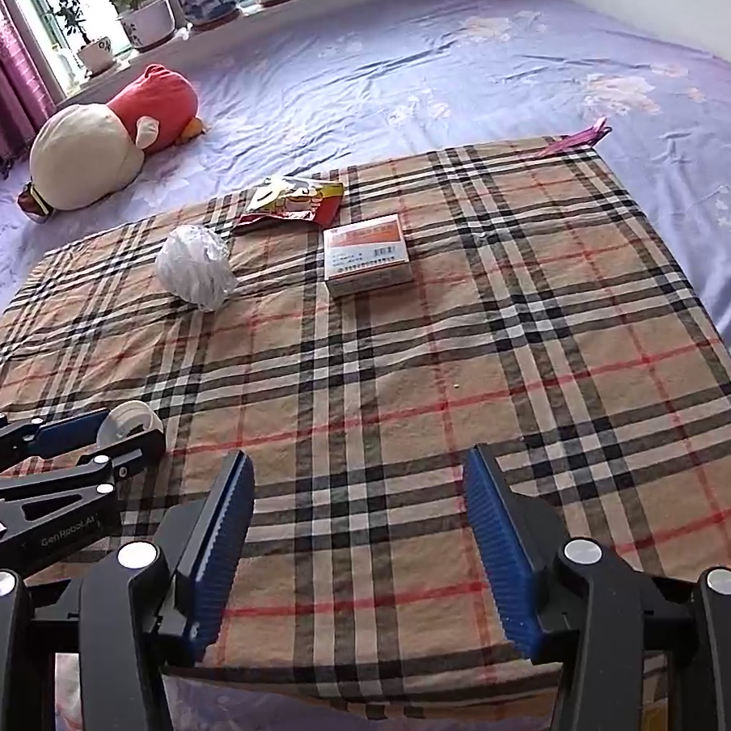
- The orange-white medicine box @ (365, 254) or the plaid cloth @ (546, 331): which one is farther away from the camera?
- the orange-white medicine box
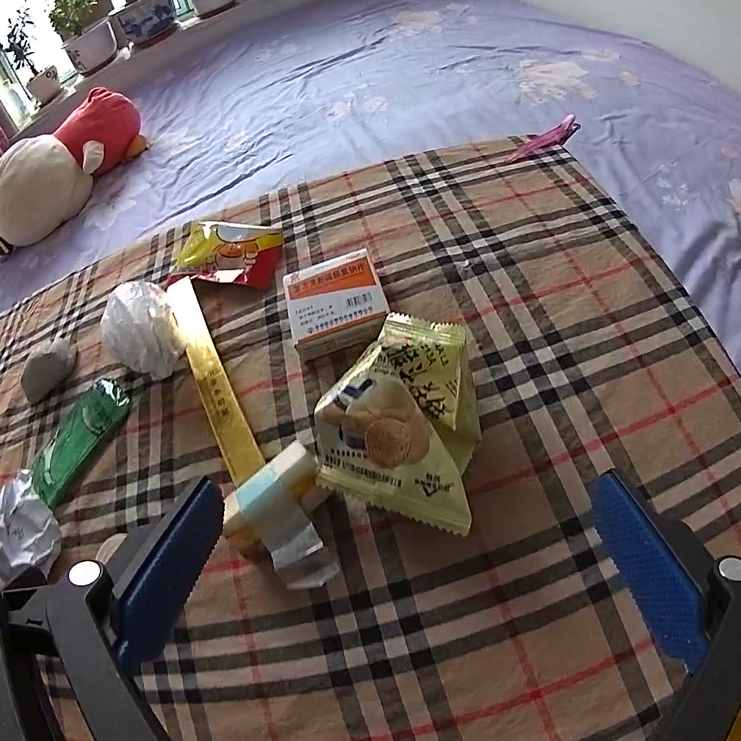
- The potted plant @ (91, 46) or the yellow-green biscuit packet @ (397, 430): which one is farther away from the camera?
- the potted plant
